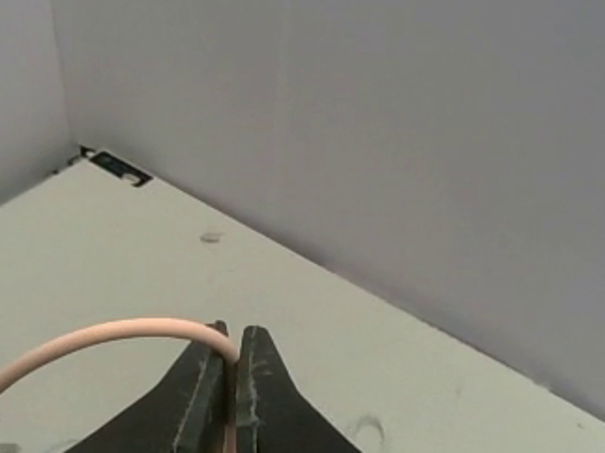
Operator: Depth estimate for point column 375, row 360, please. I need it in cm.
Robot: The depth is 85.0 cm.
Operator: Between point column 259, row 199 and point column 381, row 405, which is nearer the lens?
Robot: That would be point column 381, row 405.
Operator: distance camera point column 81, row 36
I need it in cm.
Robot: Approximately 102.6 cm.
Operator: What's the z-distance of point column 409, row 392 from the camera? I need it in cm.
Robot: Close to 82.0 cm.
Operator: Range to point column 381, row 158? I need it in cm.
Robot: The camera is 83.1 cm from point column 381, row 158.
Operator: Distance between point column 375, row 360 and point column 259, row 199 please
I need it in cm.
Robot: About 27.6 cm.
